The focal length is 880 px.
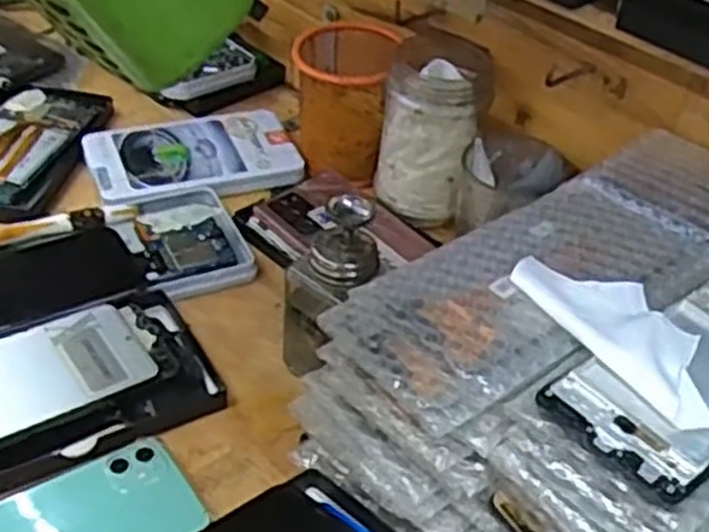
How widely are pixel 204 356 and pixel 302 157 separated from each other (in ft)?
0.72

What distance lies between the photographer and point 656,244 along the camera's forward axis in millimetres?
463

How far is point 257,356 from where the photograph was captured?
552 millimetres

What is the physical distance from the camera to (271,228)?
639 mm

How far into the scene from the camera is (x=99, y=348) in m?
0.52

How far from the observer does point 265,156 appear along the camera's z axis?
69.2cm

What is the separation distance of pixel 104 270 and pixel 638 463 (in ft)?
1.20

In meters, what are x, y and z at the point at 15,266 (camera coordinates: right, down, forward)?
(-0.218, 0.000, 0.569)

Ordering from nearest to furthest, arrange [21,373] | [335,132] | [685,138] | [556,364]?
[556,364] → [21,373] → [685,138] → [335,132]

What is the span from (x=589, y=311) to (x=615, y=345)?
0.97 inches

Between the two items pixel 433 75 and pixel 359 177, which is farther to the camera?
pixel 359 177

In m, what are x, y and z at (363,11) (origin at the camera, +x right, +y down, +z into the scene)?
(0.007, -0.198, 0.704)

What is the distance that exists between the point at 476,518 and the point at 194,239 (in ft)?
1.00

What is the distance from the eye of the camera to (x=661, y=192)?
0.49m

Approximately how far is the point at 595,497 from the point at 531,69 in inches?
13.54

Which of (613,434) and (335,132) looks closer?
(613,434)

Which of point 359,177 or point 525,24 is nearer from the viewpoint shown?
point 525,24

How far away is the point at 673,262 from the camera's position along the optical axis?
45.4 centimetres

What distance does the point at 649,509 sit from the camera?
341mm

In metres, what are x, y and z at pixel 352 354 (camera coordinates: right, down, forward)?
(-0.001, 0.041, 0.414)

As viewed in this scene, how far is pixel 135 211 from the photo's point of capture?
63.3 centimetres

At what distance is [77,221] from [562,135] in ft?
1.11

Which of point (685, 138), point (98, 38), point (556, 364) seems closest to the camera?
point (98, 38)
